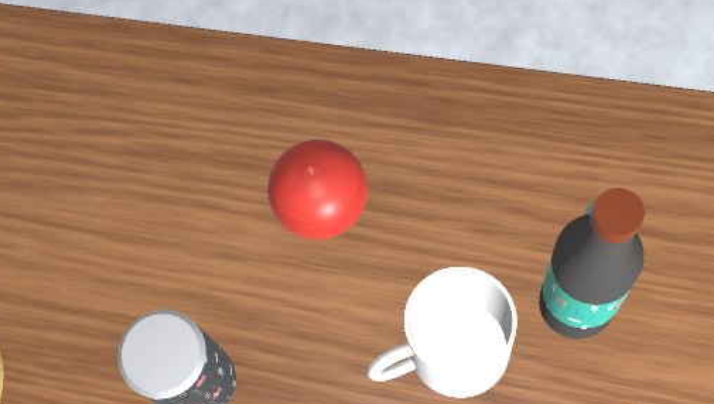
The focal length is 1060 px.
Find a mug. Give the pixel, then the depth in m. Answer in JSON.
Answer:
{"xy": [454, 334], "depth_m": 0.868}

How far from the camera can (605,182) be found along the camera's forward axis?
35.56 inches

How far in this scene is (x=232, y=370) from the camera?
0.86 meters

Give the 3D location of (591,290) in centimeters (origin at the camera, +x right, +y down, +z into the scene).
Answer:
(15.8, 6.0, 72.8)

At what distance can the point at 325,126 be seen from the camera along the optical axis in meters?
0.94

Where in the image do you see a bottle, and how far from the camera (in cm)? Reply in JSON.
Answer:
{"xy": [594, 266], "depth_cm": 70.8}

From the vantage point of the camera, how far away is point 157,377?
756 mm

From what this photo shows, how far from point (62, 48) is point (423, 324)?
1.403ft

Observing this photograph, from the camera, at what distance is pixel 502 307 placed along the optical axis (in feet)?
2.66

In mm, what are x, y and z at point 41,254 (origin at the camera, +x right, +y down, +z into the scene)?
(-279, 47, 926)

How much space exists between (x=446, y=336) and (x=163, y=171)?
0.952ft

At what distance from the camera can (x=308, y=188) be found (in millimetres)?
844

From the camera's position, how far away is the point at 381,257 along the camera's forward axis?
35.37 inches

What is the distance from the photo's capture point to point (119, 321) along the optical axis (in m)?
0.90

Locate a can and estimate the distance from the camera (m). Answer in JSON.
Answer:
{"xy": [176, 365], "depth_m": 0.758}
